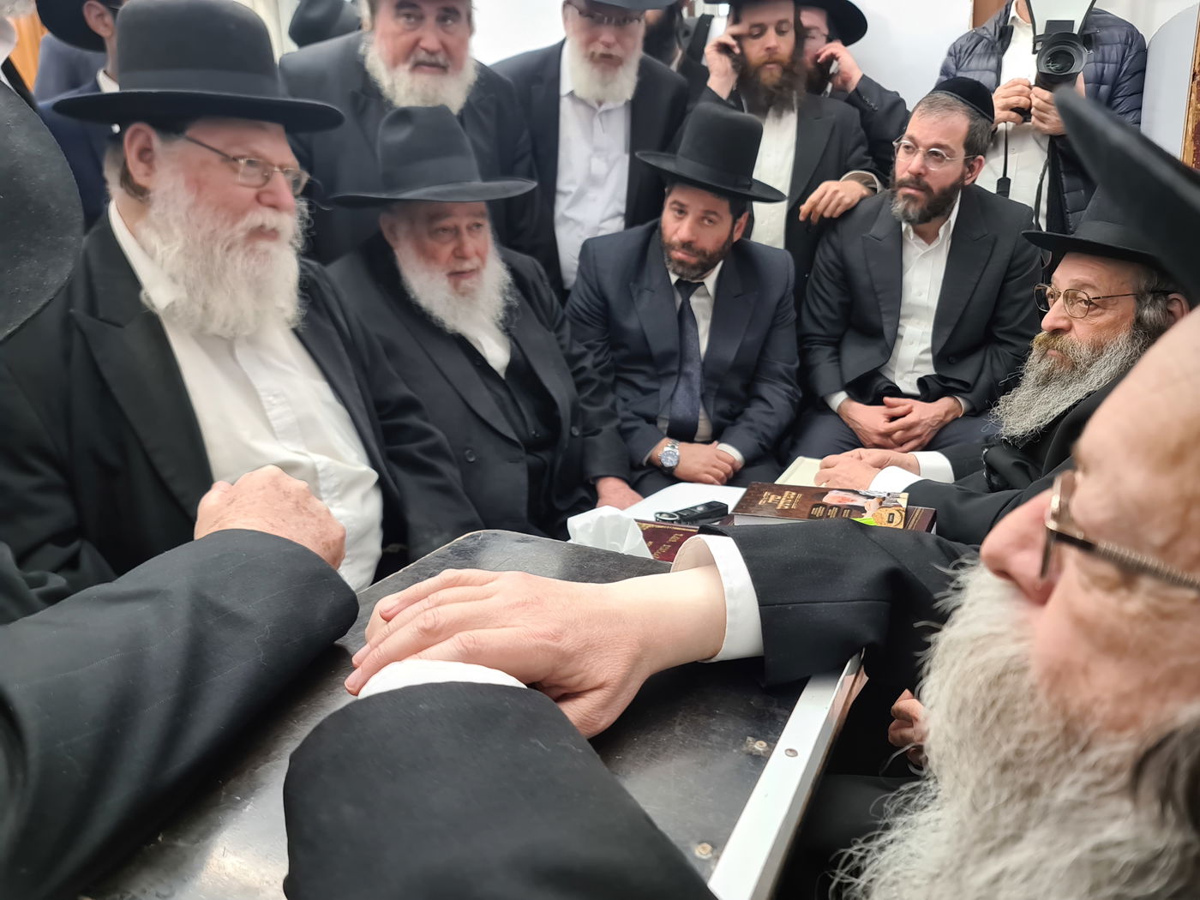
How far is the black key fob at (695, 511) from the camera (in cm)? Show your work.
Opposite edges: (656, 521), (728, 507)
Actual size ≈ 11.4 cm
Size in pixels = sqrt((728 - 656)^2 + (521 - 507)^2) = 73 px
Focal length ≈ 870 px
Depth = focal length * actual size / size in pixels = 870 * 11.4 / 73 = 135.9 cm
